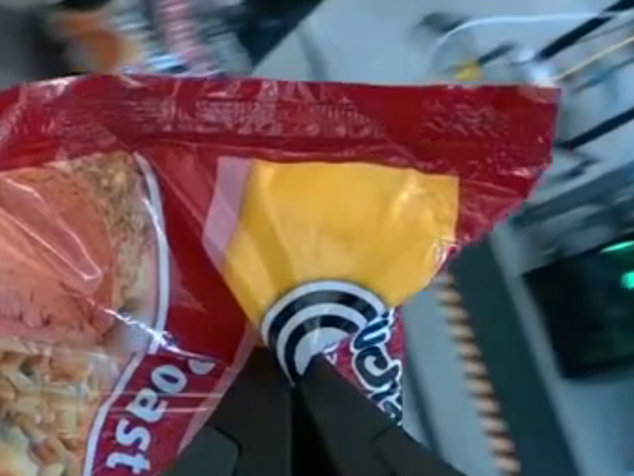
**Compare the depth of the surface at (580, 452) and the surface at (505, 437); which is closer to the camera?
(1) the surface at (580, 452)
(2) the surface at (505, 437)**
2

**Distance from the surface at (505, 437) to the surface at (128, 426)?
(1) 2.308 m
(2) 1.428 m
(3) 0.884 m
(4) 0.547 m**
1

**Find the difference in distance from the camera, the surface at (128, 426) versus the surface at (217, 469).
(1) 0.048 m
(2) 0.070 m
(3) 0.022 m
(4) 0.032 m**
1

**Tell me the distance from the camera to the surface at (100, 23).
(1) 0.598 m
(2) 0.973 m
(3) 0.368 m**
3

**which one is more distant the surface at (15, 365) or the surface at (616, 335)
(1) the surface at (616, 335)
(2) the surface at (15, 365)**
1

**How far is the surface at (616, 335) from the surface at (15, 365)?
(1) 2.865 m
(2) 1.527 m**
1

